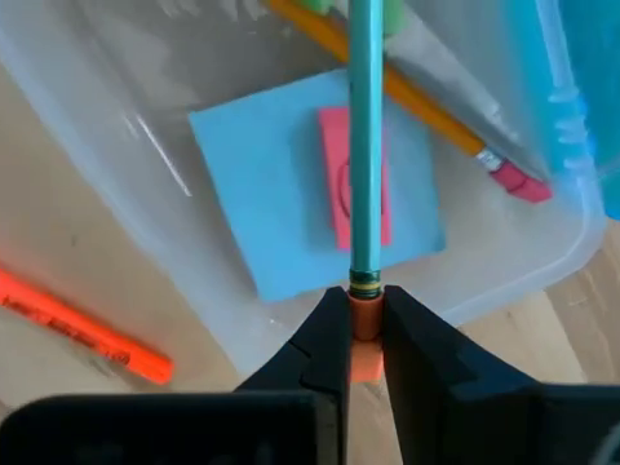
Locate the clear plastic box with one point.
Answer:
(100, 168)

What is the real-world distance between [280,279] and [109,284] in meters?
0.068

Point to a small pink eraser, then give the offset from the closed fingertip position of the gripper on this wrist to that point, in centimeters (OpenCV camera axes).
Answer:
[337, 155], offset (-0.5, -4.6, 3.5)

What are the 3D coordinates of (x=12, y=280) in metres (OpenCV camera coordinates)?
(-0.111, 0.018, 0.159)

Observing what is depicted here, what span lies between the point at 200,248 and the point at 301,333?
0.099 metres

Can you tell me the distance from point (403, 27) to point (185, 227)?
4.24 inches

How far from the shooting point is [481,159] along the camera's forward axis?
15.6 centimetres

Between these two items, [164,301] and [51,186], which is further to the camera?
[164,301]

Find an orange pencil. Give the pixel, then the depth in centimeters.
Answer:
(424, 110), 14.7 centimeters

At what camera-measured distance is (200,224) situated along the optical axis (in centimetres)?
16.4

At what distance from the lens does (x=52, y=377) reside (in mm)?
180

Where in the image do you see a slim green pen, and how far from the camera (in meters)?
(363, 142), 0.089 meters

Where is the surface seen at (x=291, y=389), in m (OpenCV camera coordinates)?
(-0.003, 0.022, 0.058)

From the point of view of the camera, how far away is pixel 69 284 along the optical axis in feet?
0.544

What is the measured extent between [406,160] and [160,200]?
93 millimetres

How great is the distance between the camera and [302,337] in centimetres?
7.6

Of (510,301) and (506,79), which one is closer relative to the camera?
(506,79)

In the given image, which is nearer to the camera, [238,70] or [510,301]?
[238,70]

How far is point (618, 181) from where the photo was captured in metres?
0.161

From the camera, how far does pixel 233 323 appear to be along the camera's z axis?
0.593 feet

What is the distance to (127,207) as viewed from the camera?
0.158m
